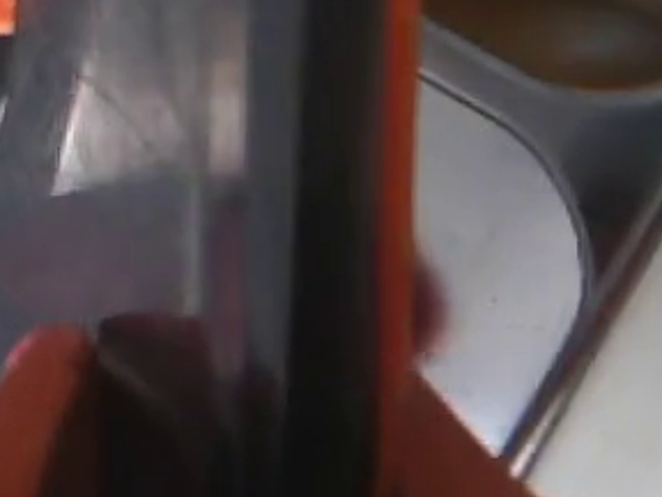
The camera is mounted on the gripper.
Q: If I'm looking through this camera, how far away is pixel (x=447, y=438)?
A: 5 centimeters
B: 10 centimeters
A: B
Q: Give me the range from the camera to pixel (x=10, y=413).
A: 33 centimeters
B: 10 centimeters
C: 18 centimeters
A: B
Q: What's the spatial distance between pixel (x=447, y=438) and pixel (x=10, y=413)?
A: 4 centimeters
B: 16 centimeters
C: 10 centimeters
D: 6 centimeters
A: A
